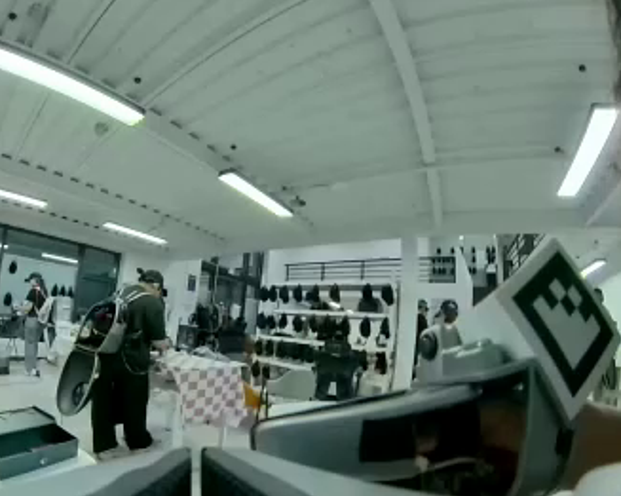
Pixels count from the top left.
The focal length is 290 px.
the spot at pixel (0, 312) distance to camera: 279.3 cm
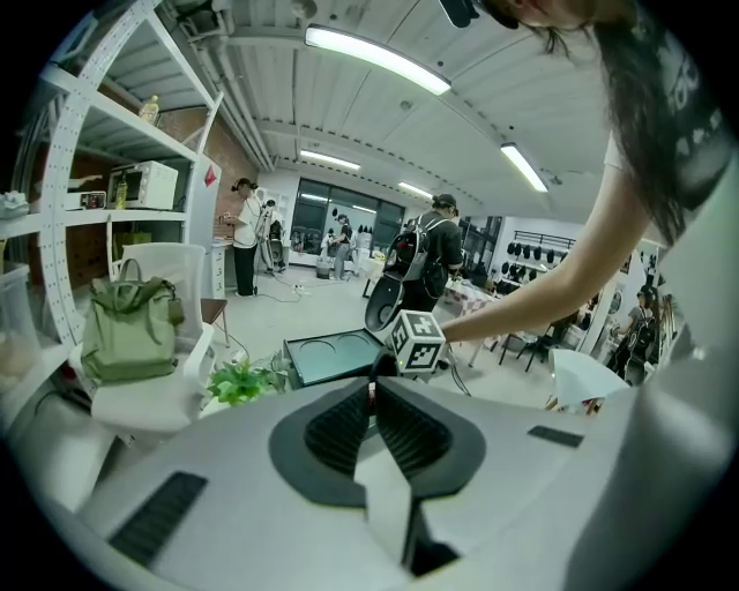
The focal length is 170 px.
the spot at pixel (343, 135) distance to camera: 246.6 cm
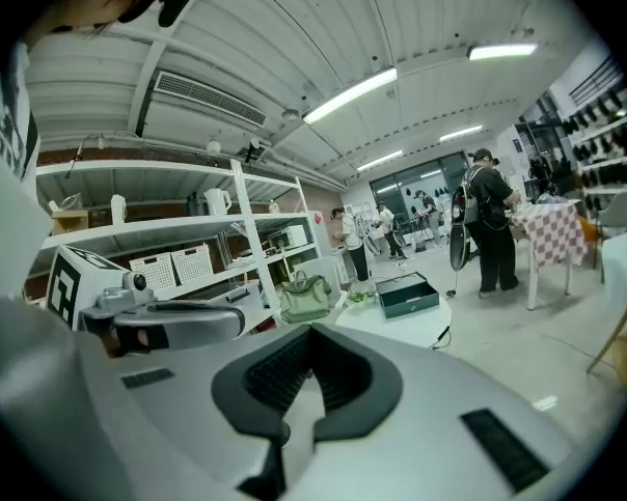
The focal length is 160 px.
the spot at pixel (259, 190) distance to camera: 177.6 cm
